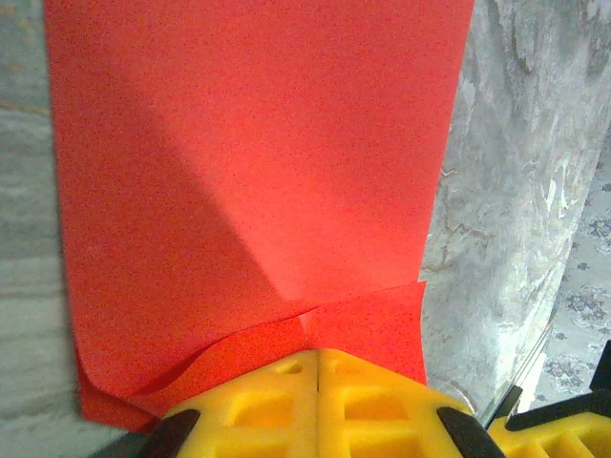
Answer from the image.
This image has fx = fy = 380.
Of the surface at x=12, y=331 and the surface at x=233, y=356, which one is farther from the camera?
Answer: Between the surface at x=233, y=356 and the surface at x=12, y=331, the one lying at greater depth is the surface at x=233, y=356.
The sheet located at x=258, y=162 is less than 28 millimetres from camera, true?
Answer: no
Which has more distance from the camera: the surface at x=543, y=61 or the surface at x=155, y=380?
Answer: Between the surface at x=155, y=380 and the surface at x=543, y=61, the more distant from the lens is the surface at x=543, y=61.
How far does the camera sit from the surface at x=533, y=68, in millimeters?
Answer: Seen from the camera, the surface at x=533, y=68 lies at a depth of 166 millimetres.
